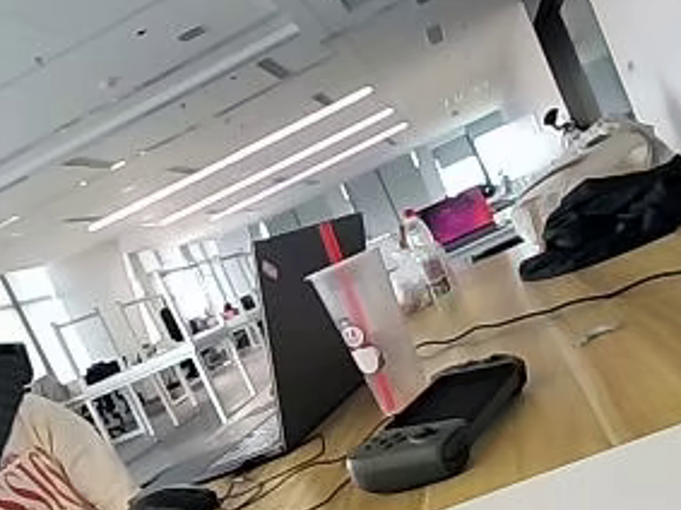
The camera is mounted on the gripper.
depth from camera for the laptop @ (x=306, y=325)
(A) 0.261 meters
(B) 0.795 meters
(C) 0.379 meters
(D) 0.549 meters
(B)
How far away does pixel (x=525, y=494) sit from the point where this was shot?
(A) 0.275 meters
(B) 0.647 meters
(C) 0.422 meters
(C)
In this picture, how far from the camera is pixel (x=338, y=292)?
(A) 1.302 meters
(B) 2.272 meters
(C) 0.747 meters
(C)
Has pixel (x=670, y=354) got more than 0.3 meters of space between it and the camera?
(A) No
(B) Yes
(B)
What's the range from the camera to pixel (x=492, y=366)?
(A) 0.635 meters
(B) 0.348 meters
(A)
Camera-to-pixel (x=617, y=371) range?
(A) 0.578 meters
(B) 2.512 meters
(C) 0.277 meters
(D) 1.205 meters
(A)
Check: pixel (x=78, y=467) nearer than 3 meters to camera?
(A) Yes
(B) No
(A)
